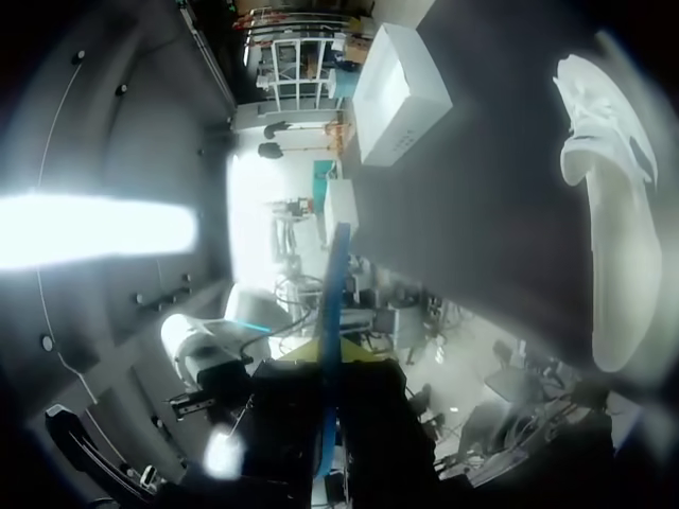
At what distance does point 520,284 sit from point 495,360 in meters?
1.20

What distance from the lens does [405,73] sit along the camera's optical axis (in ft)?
1.02

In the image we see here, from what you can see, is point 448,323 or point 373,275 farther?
point 373,275

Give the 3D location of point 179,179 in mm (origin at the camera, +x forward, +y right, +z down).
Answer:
(3197, -2756, -1376)

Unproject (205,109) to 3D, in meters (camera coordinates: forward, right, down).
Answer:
(3.358, -2.635, -3.030)

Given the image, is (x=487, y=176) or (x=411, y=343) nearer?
(x=487, y=176)

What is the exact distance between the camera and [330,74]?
2912 mm

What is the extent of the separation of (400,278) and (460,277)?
1904mm

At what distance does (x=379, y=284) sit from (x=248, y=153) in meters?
3.92

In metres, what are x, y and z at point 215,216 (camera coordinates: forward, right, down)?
(4.360, -2.532, -0.848)

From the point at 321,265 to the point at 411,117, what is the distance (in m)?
4.07

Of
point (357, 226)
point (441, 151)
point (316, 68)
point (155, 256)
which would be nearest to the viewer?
point (441, 151)

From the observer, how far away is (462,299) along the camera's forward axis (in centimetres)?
39.8

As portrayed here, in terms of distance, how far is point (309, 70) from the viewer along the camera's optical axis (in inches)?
113.71

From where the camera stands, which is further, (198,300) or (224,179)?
(224,179)

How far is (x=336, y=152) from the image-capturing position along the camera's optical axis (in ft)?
14.80

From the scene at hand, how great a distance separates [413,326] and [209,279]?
13.879 ft

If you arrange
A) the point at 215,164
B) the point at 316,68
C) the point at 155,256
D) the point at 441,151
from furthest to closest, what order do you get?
the point at 215,164 → the point at 316,68 → the point at 155,256 → the point at 441,151

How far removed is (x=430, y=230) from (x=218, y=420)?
1.826 feet

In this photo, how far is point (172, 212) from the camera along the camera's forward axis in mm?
3042

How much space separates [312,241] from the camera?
439.9cm

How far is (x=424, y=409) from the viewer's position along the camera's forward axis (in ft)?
6.02

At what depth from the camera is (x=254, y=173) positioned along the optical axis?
440.9 cm
